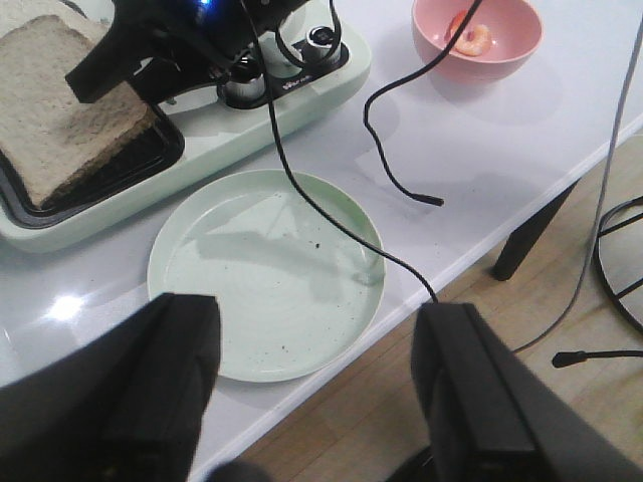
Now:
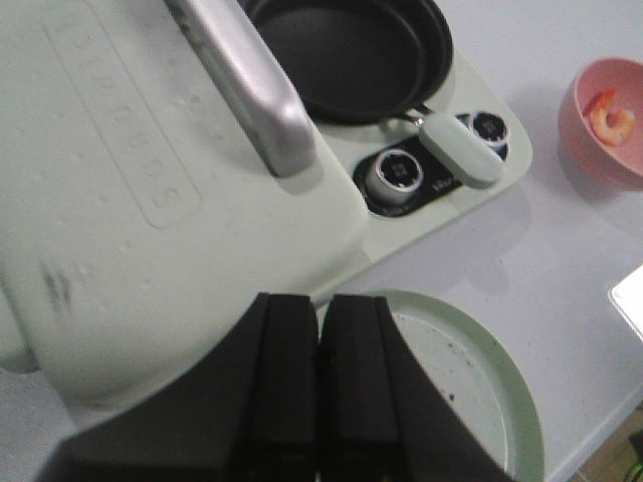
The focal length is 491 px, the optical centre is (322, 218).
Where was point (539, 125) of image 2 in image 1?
[409, 51]
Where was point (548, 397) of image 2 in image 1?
[405, 242]
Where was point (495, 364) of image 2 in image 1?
[354, 217]
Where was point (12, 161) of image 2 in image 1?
out of view
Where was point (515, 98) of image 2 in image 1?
[389, 35]
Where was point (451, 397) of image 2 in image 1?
[317, 245]
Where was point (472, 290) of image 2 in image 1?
[343, 174]
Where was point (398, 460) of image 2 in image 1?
on the gripper
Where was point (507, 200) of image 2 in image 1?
[378, 108]
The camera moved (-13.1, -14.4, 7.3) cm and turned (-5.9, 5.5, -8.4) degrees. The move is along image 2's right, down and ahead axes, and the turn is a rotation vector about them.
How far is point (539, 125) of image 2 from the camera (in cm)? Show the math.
Same point in image 1: (409, 51)
Lens distortion: small
With the camera's turn undone = (409, 51) rotated by (5.9, -5.5, 8.4) degrees = (391, 7)
Parallax in x = 391 - 539 = -148 px
Pixels from centre = 391 - 322 = 69 px
Depth = (focal length * move right - pixels from centre * move ahead) / parallax = (491 * (-13.1) - 69 * 7.3) / (-148) = (-6432.1 - 503.7) / (-148) = -6935.8 / (-148) = 46.9 cm
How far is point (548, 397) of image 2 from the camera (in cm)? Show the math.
Same point in image 1: (405, 242)
Lens distortion: small
With the camera's turn undone = (405, 242) rotated by (5.9, -5.5, 8.4) degrees = (357, 200)
Parallax in y = 200 - 397 = -197 px
Pixels from centre = 200 - 218 = -18 px
Depth = (focal length * move down - pixels from centre * move ahead) / parallax = (491 * (-14.4) - (-18) * 7.3) / (-197) = (-7070.4 - (-131.4)) / (-197) = -6939 / (-197) = 35.2 cm
